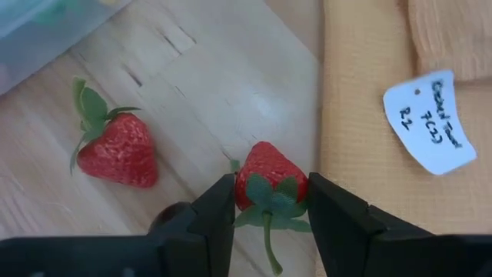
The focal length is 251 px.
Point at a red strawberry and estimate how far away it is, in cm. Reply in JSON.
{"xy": [265, 173], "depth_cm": 10.2}
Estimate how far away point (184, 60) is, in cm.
13.4
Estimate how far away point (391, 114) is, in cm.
12.6
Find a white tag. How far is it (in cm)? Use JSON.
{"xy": [434, 119], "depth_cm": 12.7}
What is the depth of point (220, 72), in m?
0.134
